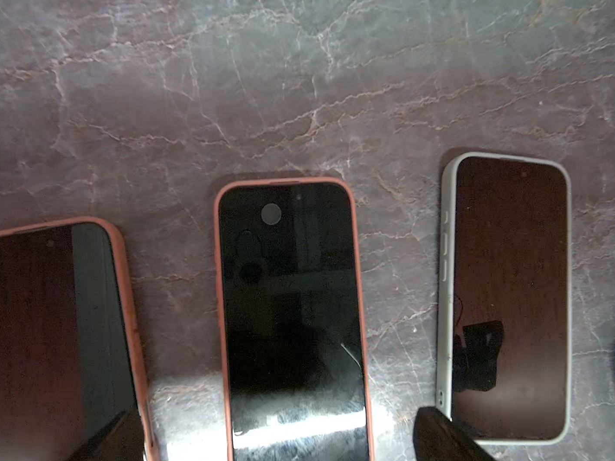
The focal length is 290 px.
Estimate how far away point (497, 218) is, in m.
0.167
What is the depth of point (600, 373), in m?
0.177
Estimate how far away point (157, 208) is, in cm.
15.5
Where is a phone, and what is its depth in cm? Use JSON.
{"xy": [291, 318], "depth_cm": 15.1}
